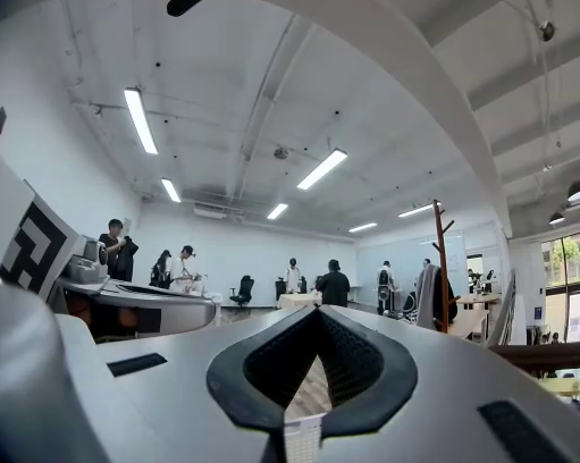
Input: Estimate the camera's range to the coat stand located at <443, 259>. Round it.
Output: 0.7 meters
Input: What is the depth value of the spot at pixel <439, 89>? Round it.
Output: 0.5 meters
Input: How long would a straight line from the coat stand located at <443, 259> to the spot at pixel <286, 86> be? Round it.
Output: 2.5 meters
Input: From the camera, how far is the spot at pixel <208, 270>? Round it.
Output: 5.1 meters
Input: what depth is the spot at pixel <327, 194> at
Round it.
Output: 5.0 meters
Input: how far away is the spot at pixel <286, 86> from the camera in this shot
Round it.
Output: 1.9 meters
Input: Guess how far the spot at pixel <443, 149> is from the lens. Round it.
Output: 2.4 meters
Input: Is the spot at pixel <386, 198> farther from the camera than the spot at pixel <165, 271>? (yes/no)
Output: yes
